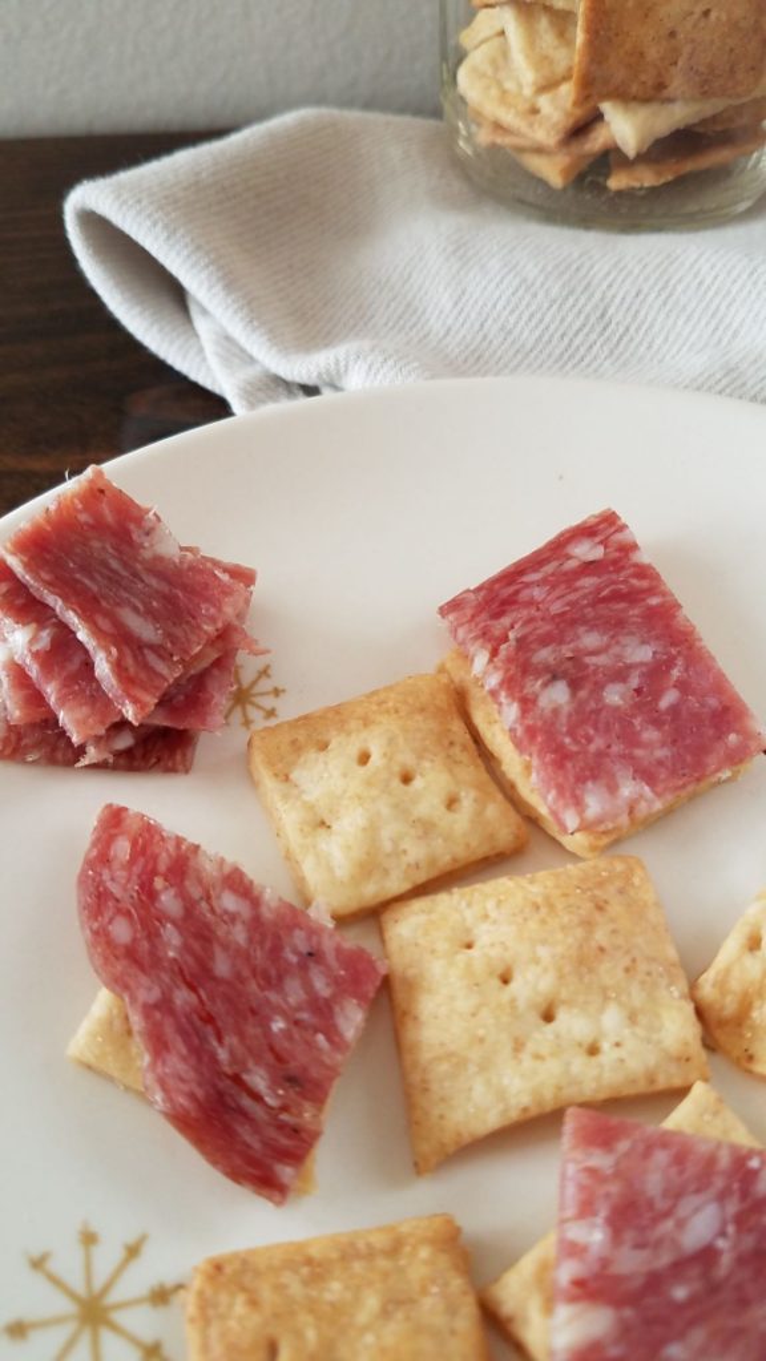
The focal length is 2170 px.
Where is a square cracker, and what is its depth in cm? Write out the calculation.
Pixel: (535, 1001)
Opposite edges: (400, 1046), (673, 952)
Apparent size = √((673 − 400)² + (1046 − 952)²) = 289 px
Real size ≈ 3.4 cm
Depth = focal length × real size / apparent size = 2170 × 3.4 / 289 = 25.5 cm
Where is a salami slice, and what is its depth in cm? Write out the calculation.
Pixel: (224, 996)
Opposite edges: (112, 804), (309, 1152)
Apparent size = √((309 − 112)² + (1152 − 804)²) = 400 px
Real size ≈ 4.6 cm
Depth = focal length × real size / apparent size = 2170 × 4.6 / 400 = 25.0 cm
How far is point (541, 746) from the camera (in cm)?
27.1
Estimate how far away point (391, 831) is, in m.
0.27
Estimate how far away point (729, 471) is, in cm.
31.0
